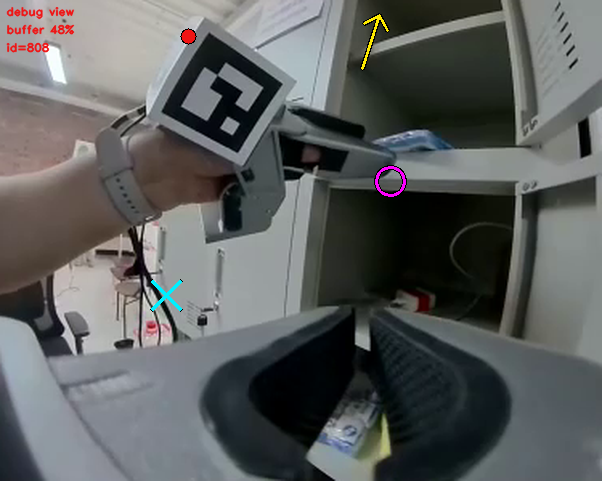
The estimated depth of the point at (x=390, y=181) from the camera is 24 centimetres.
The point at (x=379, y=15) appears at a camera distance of 33 centimetres.
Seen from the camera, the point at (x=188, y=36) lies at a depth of 10 centimetres.
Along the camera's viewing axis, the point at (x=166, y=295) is 71 centimetres out.
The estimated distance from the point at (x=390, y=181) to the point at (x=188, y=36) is 22 centimetres.
